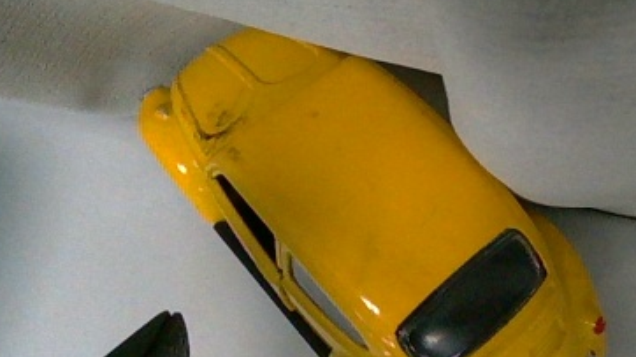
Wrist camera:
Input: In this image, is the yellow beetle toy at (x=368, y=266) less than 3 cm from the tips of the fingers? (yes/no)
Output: yes
